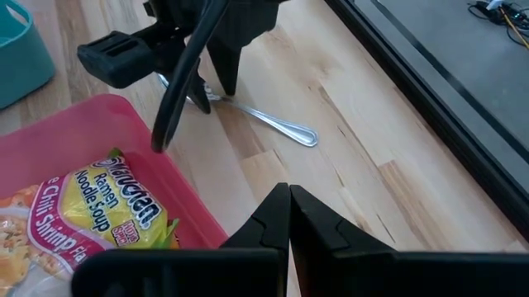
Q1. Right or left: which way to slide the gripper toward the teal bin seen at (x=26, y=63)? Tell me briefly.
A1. Left.

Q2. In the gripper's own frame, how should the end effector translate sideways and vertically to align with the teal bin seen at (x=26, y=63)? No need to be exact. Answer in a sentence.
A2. Move the gripper 23 centimeters to the left and 4 centimeters up.

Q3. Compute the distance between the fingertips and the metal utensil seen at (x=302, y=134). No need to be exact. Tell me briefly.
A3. roughly 18 centimeters

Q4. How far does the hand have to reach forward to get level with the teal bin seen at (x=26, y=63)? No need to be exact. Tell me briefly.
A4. 16 centimeters or so.

